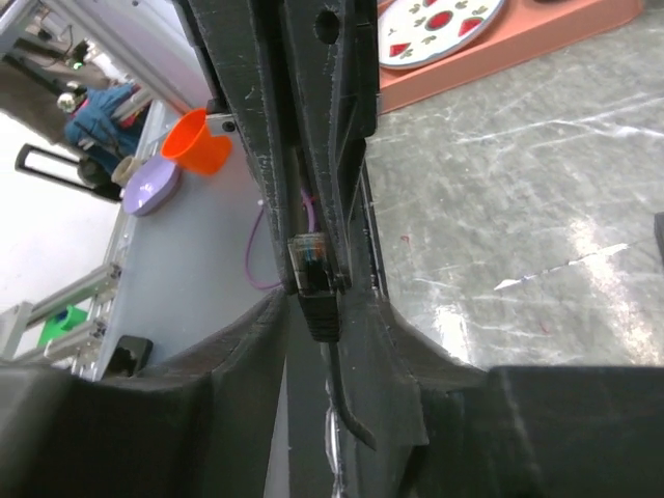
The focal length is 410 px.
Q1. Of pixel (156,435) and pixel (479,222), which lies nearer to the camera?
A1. pixel (156,435)

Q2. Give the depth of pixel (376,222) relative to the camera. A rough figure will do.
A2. I'd estimate 0.49 metres.

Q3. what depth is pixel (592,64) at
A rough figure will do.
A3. Roughly 0.44 metres.

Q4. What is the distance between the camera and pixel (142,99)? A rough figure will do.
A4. Pixel (142,99) sits about 1.26 metres away.

